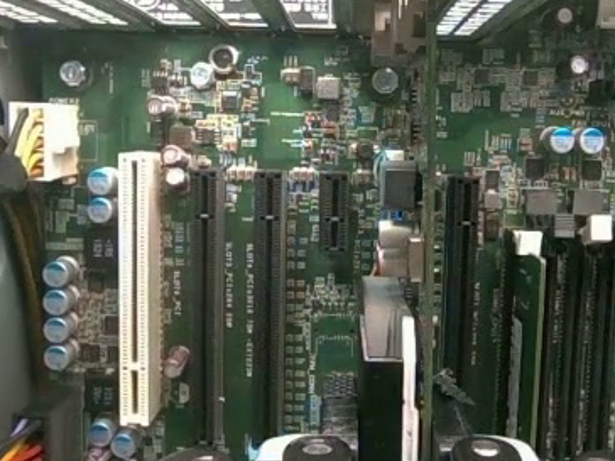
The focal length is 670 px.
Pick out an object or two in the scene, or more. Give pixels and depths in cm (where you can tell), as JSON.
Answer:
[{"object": "green motherboard", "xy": [308, 97], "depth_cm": 21.3}, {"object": "gpu", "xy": [387, 350]}]

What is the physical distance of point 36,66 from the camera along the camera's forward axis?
0.710ft

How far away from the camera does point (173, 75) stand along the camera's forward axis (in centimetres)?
21.4

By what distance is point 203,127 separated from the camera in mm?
216

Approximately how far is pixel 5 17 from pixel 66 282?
83 mm

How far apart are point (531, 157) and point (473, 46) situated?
0.133 ft

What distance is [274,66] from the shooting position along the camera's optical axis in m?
0.212

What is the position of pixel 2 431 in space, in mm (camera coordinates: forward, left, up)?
(219, 95, -63)

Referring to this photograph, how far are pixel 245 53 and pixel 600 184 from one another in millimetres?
123

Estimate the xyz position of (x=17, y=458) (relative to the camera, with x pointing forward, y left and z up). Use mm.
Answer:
(202, 83, -66)

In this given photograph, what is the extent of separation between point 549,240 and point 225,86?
0.370ft

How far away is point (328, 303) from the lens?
8.72 inches

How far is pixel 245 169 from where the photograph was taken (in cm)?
21.7

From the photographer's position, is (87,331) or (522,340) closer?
(522,340)

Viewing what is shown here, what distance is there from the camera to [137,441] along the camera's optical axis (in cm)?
22.8

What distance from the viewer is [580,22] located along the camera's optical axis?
0.647 feet
